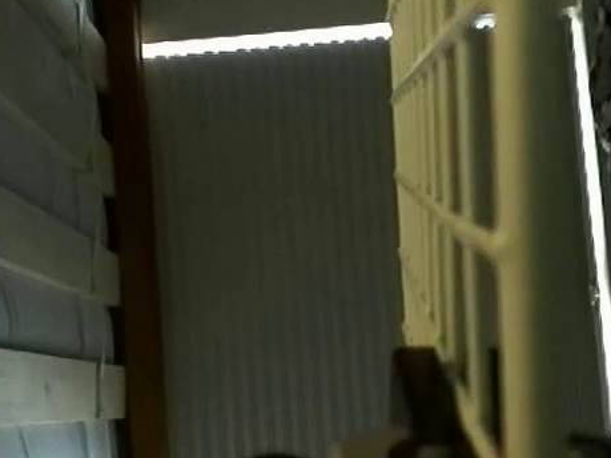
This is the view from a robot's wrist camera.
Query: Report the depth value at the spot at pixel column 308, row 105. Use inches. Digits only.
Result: 58.4
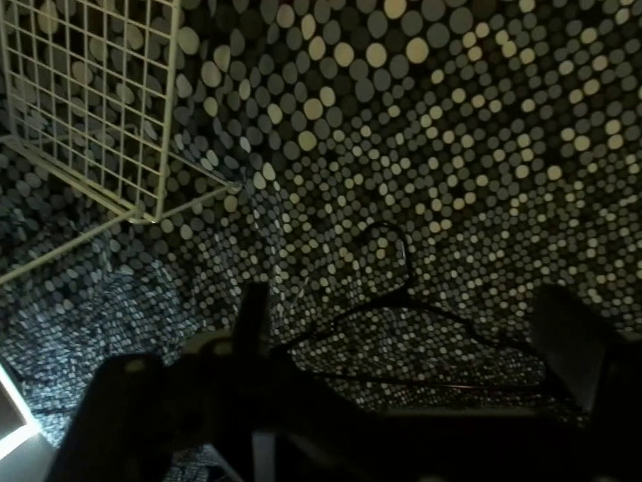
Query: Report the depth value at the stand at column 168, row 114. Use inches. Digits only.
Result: 19.4
